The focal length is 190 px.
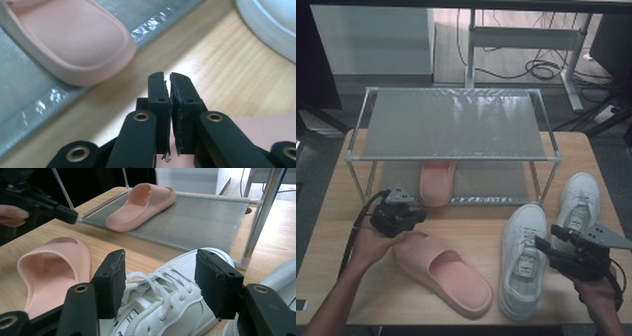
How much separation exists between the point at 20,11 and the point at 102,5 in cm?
10.1

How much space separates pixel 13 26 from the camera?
0.201 meters

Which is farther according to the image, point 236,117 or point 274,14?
point 274,14

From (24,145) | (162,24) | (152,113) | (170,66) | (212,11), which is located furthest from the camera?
(212,11)

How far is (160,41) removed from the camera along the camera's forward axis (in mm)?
240

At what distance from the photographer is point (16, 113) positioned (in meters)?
0.184

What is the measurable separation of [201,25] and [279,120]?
0.150 metres

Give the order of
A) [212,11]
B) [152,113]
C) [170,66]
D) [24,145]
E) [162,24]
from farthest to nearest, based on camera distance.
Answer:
[212,11], [162,24], [170,66], [24,145], [152,113]

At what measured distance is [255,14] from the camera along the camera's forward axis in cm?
24.2

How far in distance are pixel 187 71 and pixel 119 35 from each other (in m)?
0.086

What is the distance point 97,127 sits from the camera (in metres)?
0.182

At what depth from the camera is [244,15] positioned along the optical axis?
0.259 m

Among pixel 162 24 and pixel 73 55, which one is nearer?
pixel 73 55

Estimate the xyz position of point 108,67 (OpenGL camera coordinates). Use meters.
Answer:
(-0.037, 0.015, -0.181)

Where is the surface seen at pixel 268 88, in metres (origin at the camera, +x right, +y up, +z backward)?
(0.137, -0.005, -0.209)

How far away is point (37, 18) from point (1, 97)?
88mm

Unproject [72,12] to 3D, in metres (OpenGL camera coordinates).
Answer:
(-0.082, 0.078, -0.212)

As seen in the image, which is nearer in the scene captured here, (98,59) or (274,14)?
(98,59)

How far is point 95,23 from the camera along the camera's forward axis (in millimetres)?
203

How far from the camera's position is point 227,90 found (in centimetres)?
20.7

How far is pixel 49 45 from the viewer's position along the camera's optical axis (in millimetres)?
186

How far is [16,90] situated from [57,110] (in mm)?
51

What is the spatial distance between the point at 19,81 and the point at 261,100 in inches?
10.23
